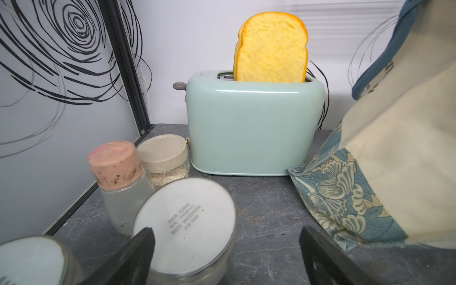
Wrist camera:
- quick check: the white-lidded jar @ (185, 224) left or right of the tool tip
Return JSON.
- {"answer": "left"}
